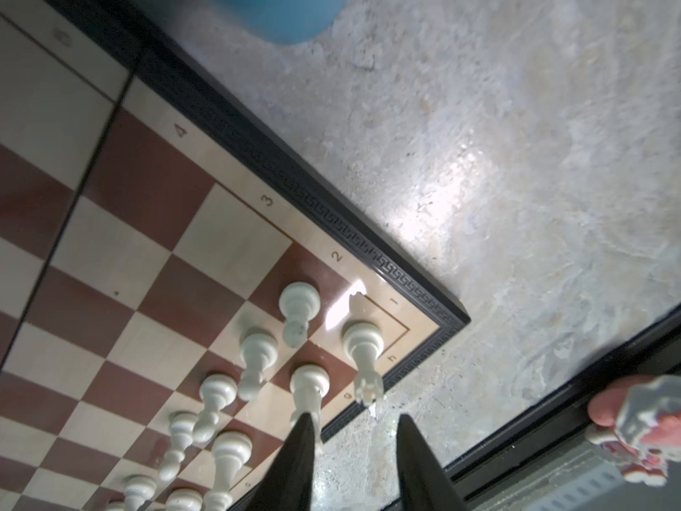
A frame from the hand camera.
**Which way should the wrist camera pan, left or right, to push the board located at x=139, y=220 out of the image soonest?**
right

**If the gripper and the pink toy were listed in the camera's left-to-right order, would the pink toy come last?**
yes

**Would the pink toy get closer to the centre if the camera's view shifted right?**
yes

